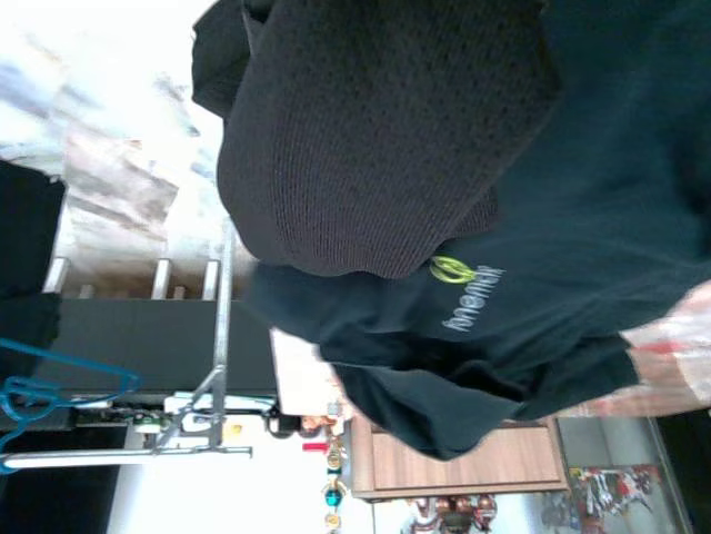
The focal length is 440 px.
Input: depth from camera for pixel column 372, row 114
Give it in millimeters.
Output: Roughly 85 millimeters
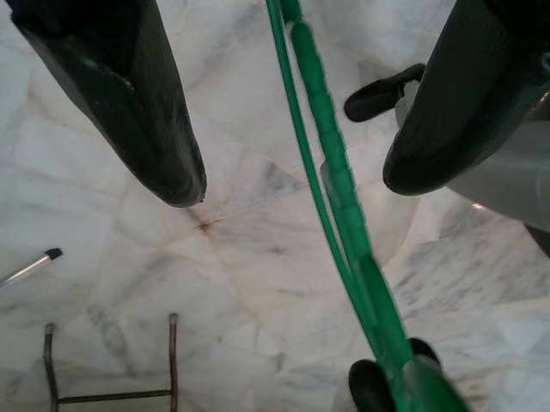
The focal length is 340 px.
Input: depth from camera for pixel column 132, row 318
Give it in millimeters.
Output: Roughly 1068 millimeters
